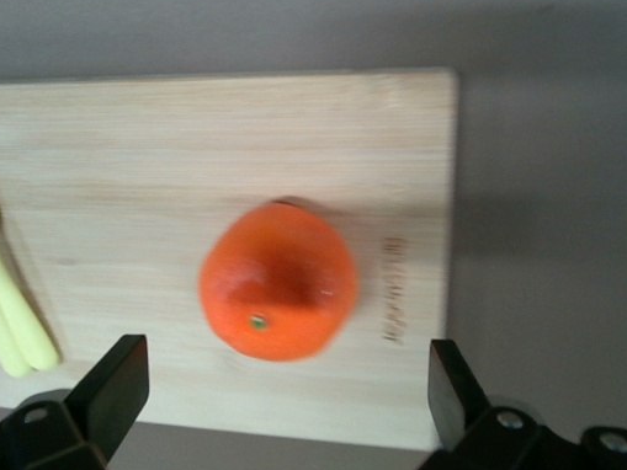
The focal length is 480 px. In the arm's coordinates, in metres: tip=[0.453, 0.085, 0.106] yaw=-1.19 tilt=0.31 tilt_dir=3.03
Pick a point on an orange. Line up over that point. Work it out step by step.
Orange: at (279, 274)
Going straight down, the gripper lands at: (310, 291)
Error right in the image ≈ -0.014 m
Error up in the image ≈ 0.008 m
Image right, in the arm's axes = (cos(yaw), sin(yaw)) = (cos(-1.19), sin(-1.19)) = (0.372, -0.928)
Image up, in the arm's axes = (-sin(yaw), cos(yaw)) = (0.928, 0.372)
Move = error right · image right + error up · image up = -0.014 · (0.372, -0.928) + 0.008 · (0.928, 0.372) = (0.002, 0.016) m
Goal = tip + move = (0.453, 0.085) + (0.002, 0.016) = (0.455, 0.101) m
Distance to move = √(0.002² + 0.016²) = 0.016 m
Lined up before the move (within 0.02 m)? 0.016 < 0.02, so yes
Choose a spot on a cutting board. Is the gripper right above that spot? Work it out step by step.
Cutting board: at (116, 179)
Going straight down, the gripper lands at: (310, 291)
Error right in the image ≈ -0.115 m
Error up in the image ≈ 0.029 m
Image right, in the arm's axes = (cos(yaw), sin(yaw)) = (cos(-1.19), sin(-1.19)) = (0.372, -0.928)
Image up, in the arm's axes = (-sin(yaw), cos(yaw)) = (0.928, 0.372)
Move = error right · image right + error up · image up = -0.115 · (0.372, -0.928) + 0.029 · (0.928, 0.372) = (-0.016, 0.118) m
Goal = tip + move = (0.453, 0.085) + (-0.016, 0.118) = (0.437, 0.203) m
Distance to move = √((-0.016)² + 0.118²) = 0.119 m
Lined up (within 0.02 m)? 0.119 ≥ 0.02, so no
